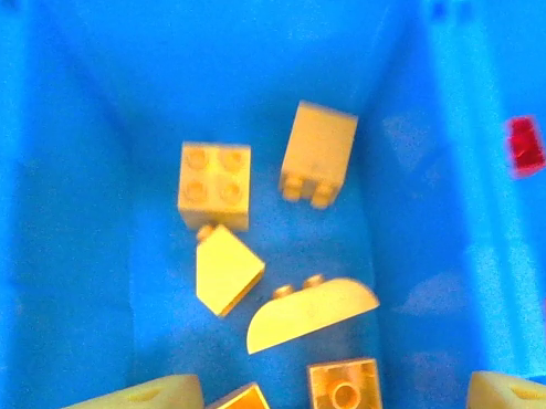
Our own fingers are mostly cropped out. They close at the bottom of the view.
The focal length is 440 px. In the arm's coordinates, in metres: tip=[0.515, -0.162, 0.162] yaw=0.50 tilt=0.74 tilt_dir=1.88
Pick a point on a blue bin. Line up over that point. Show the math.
Blue bin: pixel (116, 65)
Going straight down, the gripper lands at: (289, 375)
Error right in the picture ≈ -0.085 m
Error up in the picture ≈ 0.135 m
Picture right, in the arm's axes = (cos(yaw), sin(yaw)) = (cos(0.50), sin(0.50)) = (0.878, 0.479)
Picture up, in the arm's axes = (-sin(yaw), cos(yaw)) = (-0.479, 0.878)
Move = error right · picture right + error up · picture up = -0.085 · (0.878, 0.479) + 0.135 · (-0.479, 0.878) = (-0.139, 0.078) m
New position = tip + move = (0.515, -0.162) + (-0.139, 0.078) = (0.376, -0.084) m
Distance to move = √((-0.139)² + 0.078²) = 0.159 m
Already lined up (within 0.02 m)? 0.159 ≥ 0.02, so no
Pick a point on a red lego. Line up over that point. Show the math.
Red lego: pixel (528, 154)
Going straight down, the gripper lands at: (289, 375)
Error right in the picture ≈ 0.135 m
Error up in the picture ≈ 0.122 m
Picture right, in the arm's axes = (cos(yaw), sin(yaw)) = (cos(0.50), sin(0.50)) = (0.878, 0.479)
Picture up, in the arm's axes = (-sin(yaw), cos(yaw)) = (-0.479, 0.878)
Move = error right · picture right + error up · picture up = 0.135 · (0.878, 0.479) + 0.122 · (-0.479, 0.878) = (0.060, 0.172) m
New position = tip + move = (0.515, -0.162) + (0.060, 0.172) = (0.575, 0.010) m
Distance to move = √(0.060² + 0.172²) = 0.182 m
Already lined up (within 0.02 m)? 0.182 ≥ 0.02, so no
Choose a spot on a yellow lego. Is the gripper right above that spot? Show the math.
Yellow lego: pixel (317, 154)
Going straight down, the gripper lands at: (289, 375)
Error right in the picture ≈ 0.010 m
Error up in the picture ≈ 0.107 m
Picture right, in the arm's axes = (cos(yaw), sin(yaw)) = (cos(0.50), sin(0.50)) = (0.878, 0.479)
Picture up, in the arm's axes = (-sin(yaw), cos(yaw)) = (-0.479, 0.878)
Move = error right · picture right + error up · picture up = 0.010 · (0.878, 0.479) + 0.107 · (-0.479, 0.878) = (-0.042, 0.099) m
New position = tip + move = (0.515, -0.162) + (-0.042, 0.099) = (0.473, -0.063) m
Distance to move = √((-0.042)² + 0.099²) = 0.108 m
Lined up (within 0.02 m)? 0.108 ≥ 0.02, so no
